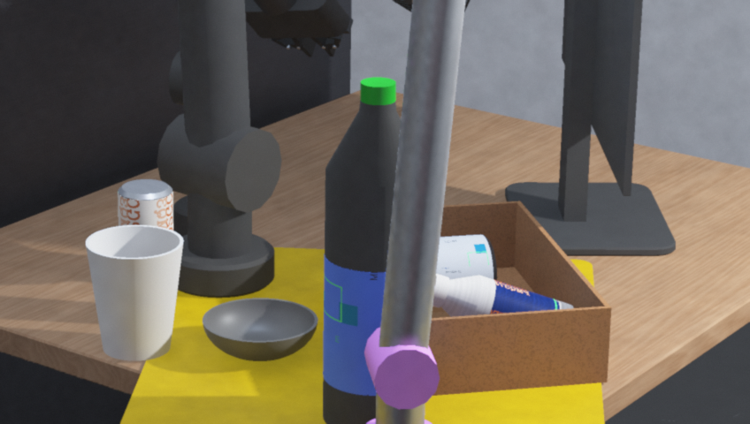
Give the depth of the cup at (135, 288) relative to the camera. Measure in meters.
It's 2.03 m away.
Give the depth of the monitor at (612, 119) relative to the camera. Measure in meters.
It's 2.25 m away.
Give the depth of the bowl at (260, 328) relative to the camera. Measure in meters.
It's 2.13 m away.
